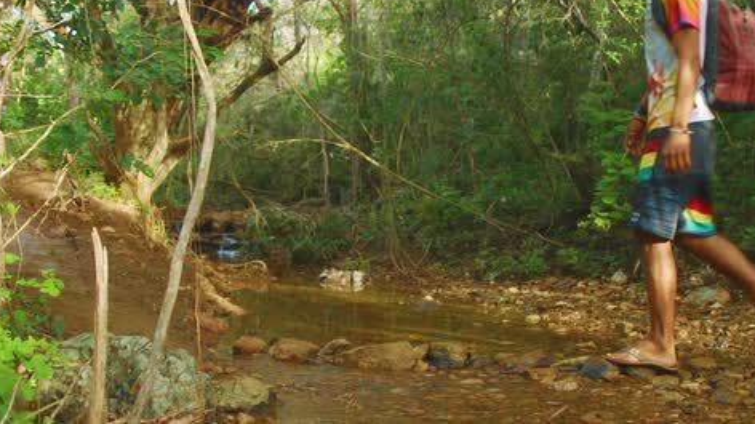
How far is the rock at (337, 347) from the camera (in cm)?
480.1
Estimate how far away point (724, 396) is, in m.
3.430
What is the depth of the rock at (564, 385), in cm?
371.9
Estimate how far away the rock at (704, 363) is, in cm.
401.4
